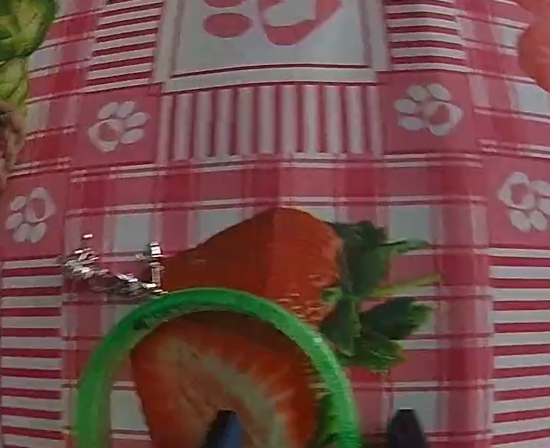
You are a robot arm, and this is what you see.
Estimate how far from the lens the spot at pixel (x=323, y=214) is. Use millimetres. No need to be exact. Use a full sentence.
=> The camera is separated from the spot at pixel (x=323, y=214) by 133 mm.
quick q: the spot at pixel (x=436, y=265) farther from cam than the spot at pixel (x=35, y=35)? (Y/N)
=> N
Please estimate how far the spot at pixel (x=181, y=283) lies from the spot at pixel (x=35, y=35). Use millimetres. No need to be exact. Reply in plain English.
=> Straight-line distance, the spot at pixel (x=181, y=283) to the spot at pixel (x=35, y=35): 120 mm.
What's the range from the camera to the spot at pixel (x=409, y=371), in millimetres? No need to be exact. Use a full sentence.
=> The scene depth at the spot at pixel (x=409, y=371) is 120 mm.
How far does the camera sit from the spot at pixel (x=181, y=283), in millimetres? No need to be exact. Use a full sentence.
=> The z-distance from the camera to the spot at pixel (x=181, y=283) is 132 mm.
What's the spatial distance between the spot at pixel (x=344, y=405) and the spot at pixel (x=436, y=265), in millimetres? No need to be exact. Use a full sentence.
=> The real-world distance between the spot at pixel (x=344, y=405) and the spot at pixel (x=436, y=265) is approximately 46 mm.
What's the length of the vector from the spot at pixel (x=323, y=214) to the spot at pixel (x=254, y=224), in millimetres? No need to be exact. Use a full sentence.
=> The vector from the spot at pixel (x=323, y=214) to the spot at pixel (x=254, y=224) has a length of 19 mm.
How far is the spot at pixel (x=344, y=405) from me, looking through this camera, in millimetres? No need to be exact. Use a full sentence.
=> Measured from the camera, the spot at pixel (x=344, y=405) is 116 mm away.
